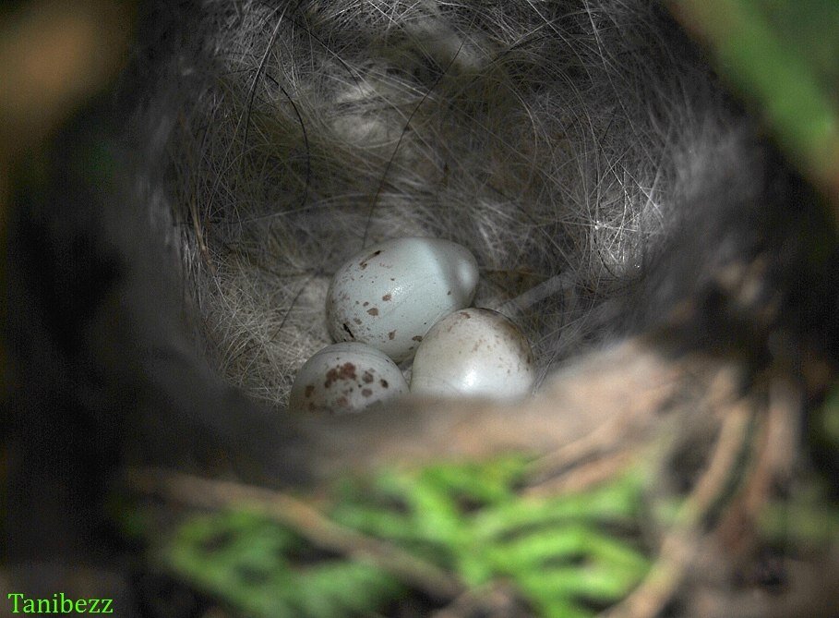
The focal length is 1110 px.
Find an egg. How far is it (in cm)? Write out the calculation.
Location: (399, 293)
Edges: (329, 324), (474, 260)
Apparent span = √((474 − 329)² + (324 − 260)²) = 158 px
Actual span ≈ 1.6 cm
Distance from the camera = focal length × actual span / apparent span = 1110 × 1.6 / 158 = 11.2 cm
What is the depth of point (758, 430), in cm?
7.2
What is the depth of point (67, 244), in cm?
8.1
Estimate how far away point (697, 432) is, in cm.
7.2
